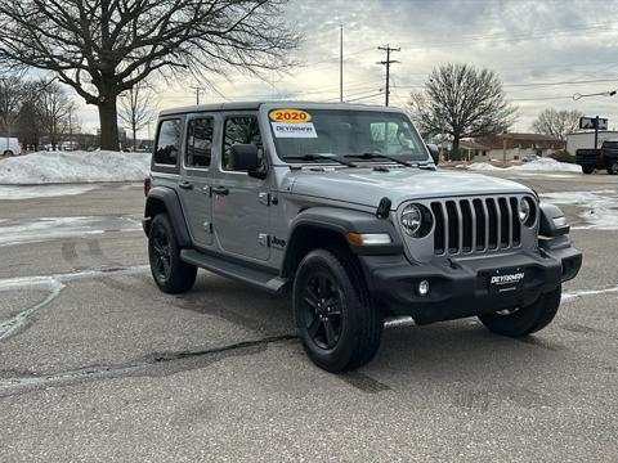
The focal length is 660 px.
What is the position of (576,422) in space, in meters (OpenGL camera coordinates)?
(1.49, -1.07, -3.60)

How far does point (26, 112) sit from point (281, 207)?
253ft

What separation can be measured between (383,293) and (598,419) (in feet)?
4.62

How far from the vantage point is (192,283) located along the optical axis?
699 centimetres

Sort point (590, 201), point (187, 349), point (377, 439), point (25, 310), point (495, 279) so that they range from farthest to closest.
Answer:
point (590, 201)
point (25, 310)
point (187, 349)
point (495, 279)
point (377, 439)

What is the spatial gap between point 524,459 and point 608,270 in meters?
5.70

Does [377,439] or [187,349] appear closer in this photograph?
[377,439]

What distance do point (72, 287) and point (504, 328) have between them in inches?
185

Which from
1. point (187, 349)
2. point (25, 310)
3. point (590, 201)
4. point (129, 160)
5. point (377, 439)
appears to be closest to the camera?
point (377, 439)

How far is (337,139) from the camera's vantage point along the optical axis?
215 inches

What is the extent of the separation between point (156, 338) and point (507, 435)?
298cm

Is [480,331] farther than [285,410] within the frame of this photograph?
Yes

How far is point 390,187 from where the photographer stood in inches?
169

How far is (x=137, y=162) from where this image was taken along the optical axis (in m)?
31.0

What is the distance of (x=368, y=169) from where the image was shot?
5.17 m

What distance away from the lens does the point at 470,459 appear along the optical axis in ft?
10.5

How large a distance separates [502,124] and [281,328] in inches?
2687

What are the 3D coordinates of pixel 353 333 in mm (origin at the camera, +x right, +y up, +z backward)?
(282, -649, -4162)

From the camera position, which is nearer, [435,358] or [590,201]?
[435,358]

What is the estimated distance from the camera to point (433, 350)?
494 cm

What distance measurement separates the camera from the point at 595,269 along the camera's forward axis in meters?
8.23

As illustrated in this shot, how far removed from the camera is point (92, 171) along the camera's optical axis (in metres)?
28.5

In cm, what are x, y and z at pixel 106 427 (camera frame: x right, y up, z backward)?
(-112, -108, -371)
